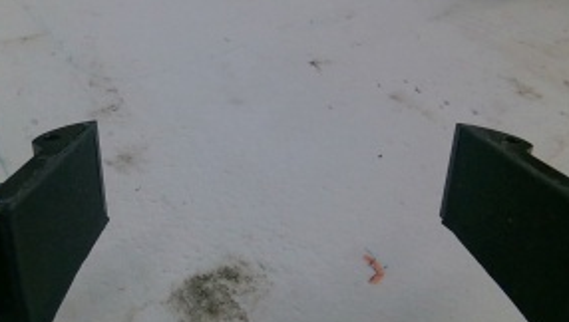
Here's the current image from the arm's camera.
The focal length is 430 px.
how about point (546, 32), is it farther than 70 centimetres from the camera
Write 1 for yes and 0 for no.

0

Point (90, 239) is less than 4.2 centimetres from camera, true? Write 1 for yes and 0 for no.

0

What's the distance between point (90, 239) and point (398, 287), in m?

About 0.096 metres

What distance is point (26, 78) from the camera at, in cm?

About 20.8 centimetres

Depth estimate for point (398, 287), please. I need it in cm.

About 14.2 centimetres

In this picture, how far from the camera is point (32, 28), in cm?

About 25.2 centimetres

